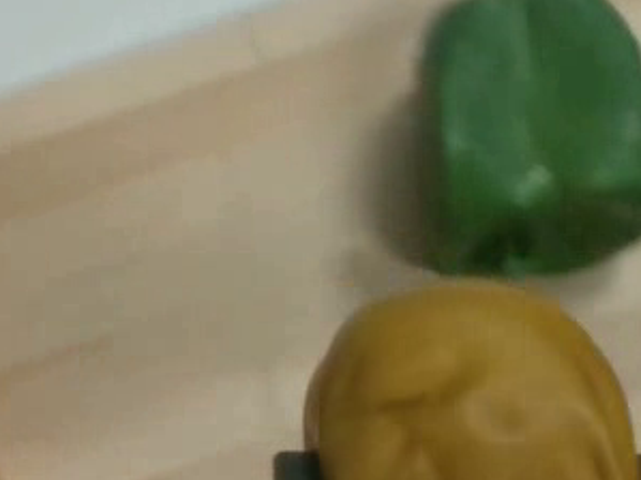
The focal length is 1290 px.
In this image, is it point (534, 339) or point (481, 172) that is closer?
point (534, 339)

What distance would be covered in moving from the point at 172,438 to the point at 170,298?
45 mm

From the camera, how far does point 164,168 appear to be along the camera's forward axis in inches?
16.54

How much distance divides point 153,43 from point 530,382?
0.299m

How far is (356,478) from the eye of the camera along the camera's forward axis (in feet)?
0.512

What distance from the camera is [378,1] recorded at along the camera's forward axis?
0.440 meters

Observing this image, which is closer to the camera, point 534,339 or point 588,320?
point 534,339

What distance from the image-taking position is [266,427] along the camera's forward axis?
39.0 cm

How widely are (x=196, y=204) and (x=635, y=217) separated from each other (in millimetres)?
137

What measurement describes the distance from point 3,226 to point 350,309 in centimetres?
11.5

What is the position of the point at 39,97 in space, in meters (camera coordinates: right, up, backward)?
(-0.093, 0.048, -0.430)

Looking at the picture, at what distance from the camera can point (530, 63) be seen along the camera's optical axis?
0.366 metres

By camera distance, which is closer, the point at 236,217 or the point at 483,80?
the point at 483,80

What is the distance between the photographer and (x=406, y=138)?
423 mm

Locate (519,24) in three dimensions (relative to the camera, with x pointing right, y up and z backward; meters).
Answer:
(0.056, 0.060, -0.371)

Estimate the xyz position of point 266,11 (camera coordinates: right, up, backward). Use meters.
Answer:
(-0.018, 0.077, -0.440)

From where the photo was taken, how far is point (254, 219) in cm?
41.4

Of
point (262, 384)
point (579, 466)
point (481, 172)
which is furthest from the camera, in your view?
point (262, 384)

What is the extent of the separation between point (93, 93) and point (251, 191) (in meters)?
0.064

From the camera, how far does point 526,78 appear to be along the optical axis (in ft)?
1.194

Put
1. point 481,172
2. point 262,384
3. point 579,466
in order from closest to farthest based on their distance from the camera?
1. point 579,466
2. point 481,172
3. point 262,384

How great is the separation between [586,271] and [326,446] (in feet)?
0.832

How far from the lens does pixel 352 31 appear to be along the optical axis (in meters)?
0.436
